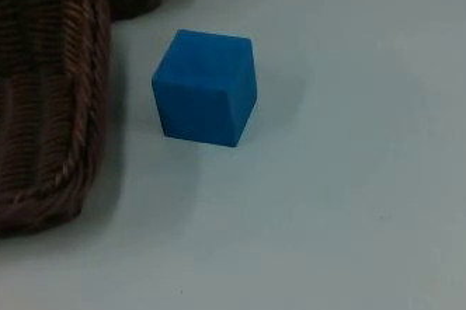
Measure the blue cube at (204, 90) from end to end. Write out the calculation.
Actual span ≈ 6.7 cm
Endpoints: (197, 140), (212, 34)
Apparent span = √((212 − 197)² + (140 − 34)²) = 107 px
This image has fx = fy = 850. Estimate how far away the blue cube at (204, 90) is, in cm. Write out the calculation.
Depth = focal length × actual span / apparent span = 850 × 6.7 / 107 = 53.2 cm
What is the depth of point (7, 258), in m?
0.493
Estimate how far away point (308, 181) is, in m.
0.515
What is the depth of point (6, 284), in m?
0.482
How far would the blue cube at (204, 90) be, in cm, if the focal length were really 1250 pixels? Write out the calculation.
Depth = focal length × actual span / apparent span = 1250 × 6.7 / 107 = 78.3 cm
